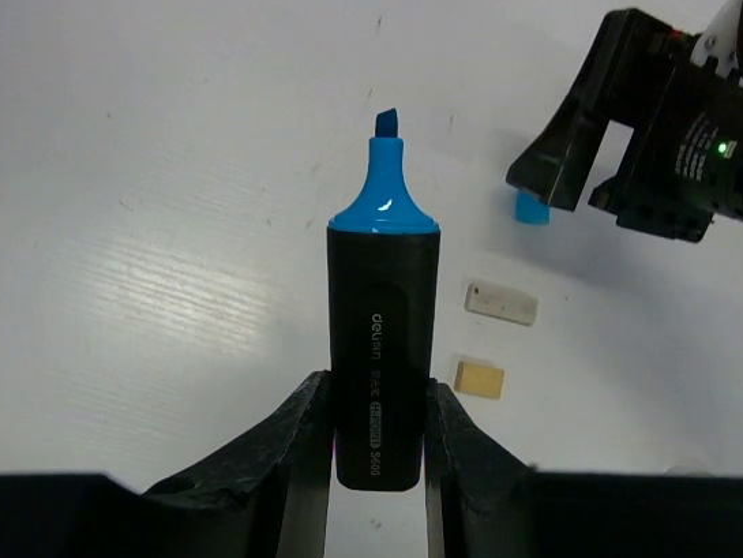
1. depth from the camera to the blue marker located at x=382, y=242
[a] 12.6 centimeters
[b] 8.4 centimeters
[a]
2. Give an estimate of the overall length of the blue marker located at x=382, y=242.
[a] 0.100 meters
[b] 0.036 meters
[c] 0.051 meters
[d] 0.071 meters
[a]
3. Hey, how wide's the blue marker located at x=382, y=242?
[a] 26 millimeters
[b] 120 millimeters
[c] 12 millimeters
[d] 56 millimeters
[a]
